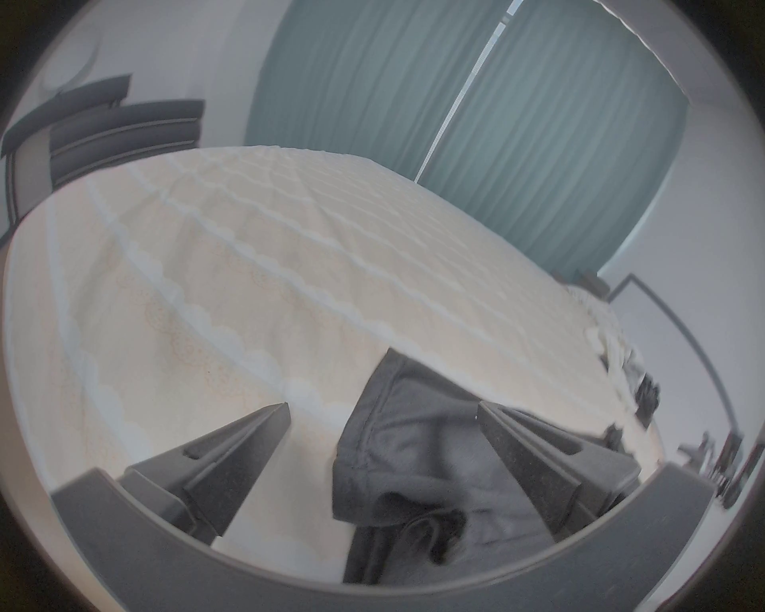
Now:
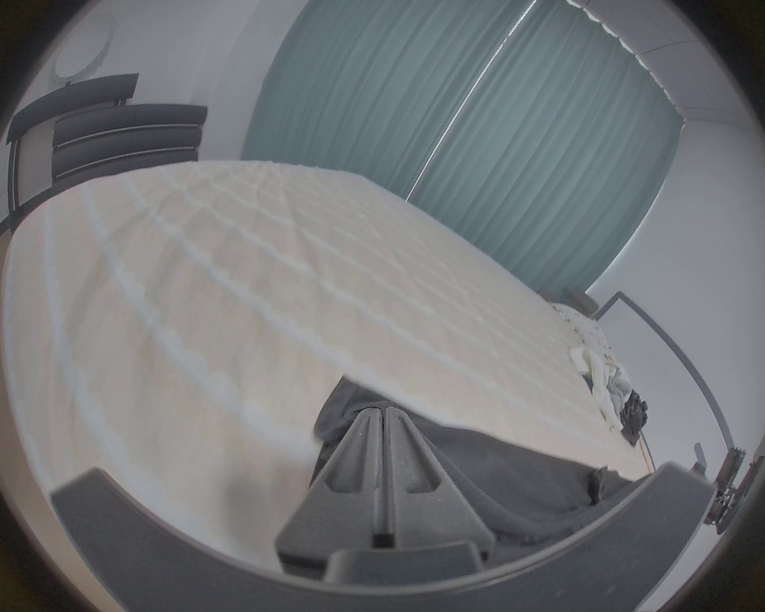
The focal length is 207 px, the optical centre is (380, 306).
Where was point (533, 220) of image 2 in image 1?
[544, 200]
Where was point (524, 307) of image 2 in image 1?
[540, 287]
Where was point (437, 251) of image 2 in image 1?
[454, 230]
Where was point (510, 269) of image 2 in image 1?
[522, 250]
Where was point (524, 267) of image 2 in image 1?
[535, 248]
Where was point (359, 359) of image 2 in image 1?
[399, 332]
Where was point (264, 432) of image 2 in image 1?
[313, 412]
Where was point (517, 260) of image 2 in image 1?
[529, 241]
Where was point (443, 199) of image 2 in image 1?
[450, 183]
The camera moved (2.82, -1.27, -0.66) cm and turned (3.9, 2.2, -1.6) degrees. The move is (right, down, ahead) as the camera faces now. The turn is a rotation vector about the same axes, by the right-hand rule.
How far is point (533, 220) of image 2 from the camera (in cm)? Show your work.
In image 1: (544, 200)
Lens distortion: too large to triangulate
Estimated depth ~ 127.8 cm
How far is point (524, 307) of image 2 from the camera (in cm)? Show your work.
In image 1: (540, 287)
Lens distortion: too large to triangulate
Estimated depth ~ 66.0 cm
